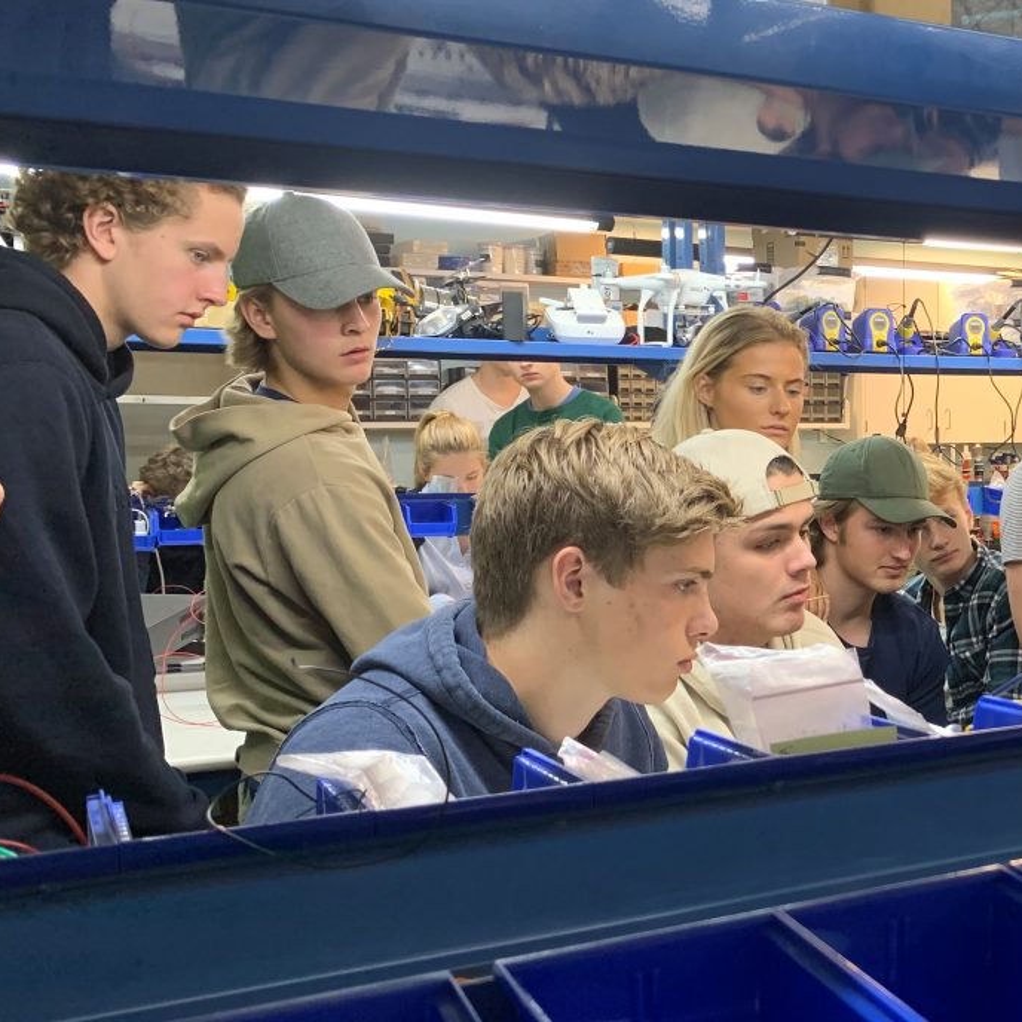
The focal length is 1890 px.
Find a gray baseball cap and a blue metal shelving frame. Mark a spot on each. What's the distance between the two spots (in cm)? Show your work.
Gray baseball cap: pixel (308, 253), depth ~ 220.2 cm
Blue metal shelving frame: pixel (643, 352), depth ~ 422.4 cm
Difference across the image ~ 27.1 cm
Depth difference = 422.4 - 220.2 = 202.2 cm
Total distance = sqrt(difference across the image**2 + depth difference**2) = sqrt(27.1**2 + 202.2**2) = 204.0 cm
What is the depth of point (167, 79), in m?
1.203
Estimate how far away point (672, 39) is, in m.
1.243
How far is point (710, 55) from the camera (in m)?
1.254
